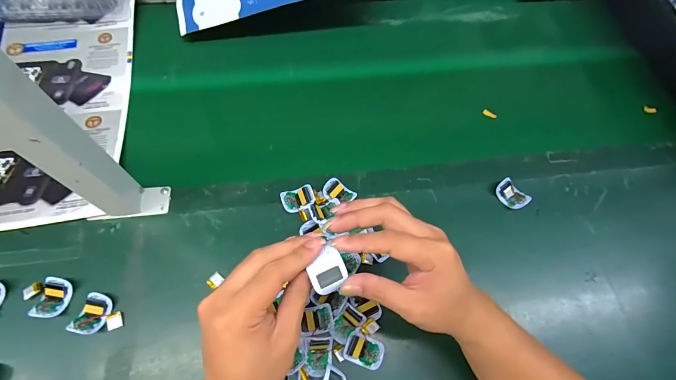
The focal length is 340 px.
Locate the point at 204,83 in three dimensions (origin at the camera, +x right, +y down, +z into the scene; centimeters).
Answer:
(-24.1, -19.3, 60.8)

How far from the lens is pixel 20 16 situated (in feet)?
1.874

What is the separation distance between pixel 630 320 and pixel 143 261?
609 mm

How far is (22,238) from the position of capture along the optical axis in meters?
0.415

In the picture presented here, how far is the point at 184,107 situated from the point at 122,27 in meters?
0.171

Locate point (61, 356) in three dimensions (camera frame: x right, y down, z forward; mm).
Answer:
(-299, 181, 365)

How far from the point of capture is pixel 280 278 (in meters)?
0.253

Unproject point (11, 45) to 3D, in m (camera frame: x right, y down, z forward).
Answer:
(-0.543, -0.241, 0.560)

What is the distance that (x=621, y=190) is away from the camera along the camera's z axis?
0.483 m

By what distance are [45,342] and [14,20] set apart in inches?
21.49

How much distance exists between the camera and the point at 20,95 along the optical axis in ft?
0.847

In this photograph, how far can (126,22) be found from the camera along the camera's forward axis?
58.8 cm

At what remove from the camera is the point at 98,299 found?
1.249 feet

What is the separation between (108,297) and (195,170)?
0.942ft

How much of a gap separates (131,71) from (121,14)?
0.426ft

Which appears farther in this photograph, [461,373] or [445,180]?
[445,180]

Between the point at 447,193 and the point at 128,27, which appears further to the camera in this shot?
the point at 128,27

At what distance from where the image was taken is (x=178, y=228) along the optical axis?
1.418 feet

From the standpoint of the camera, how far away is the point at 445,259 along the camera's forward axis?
274 mm

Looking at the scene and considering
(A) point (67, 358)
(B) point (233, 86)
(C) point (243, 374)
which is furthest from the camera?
(B) point (233, 86)

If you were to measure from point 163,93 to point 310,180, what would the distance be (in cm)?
31.0

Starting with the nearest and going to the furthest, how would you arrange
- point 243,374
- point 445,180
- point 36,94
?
1. point 243,374
2. point 36,94
3. point 445,180
